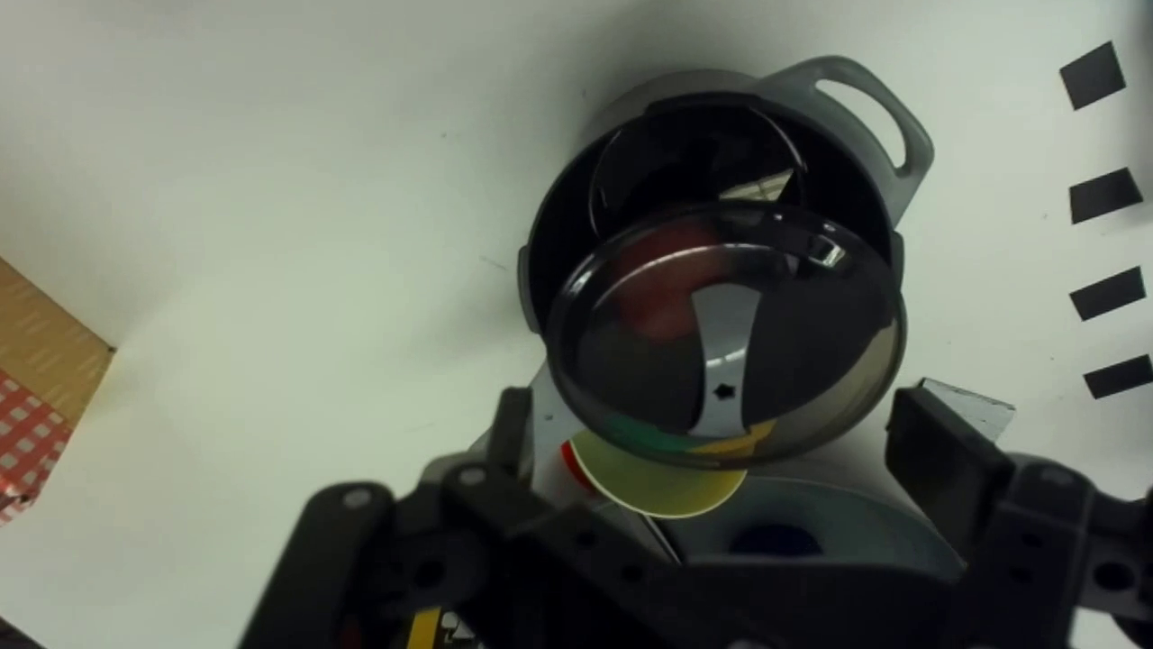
Side to side, the width of the lid located at 726,332 is about 10.8 cm.
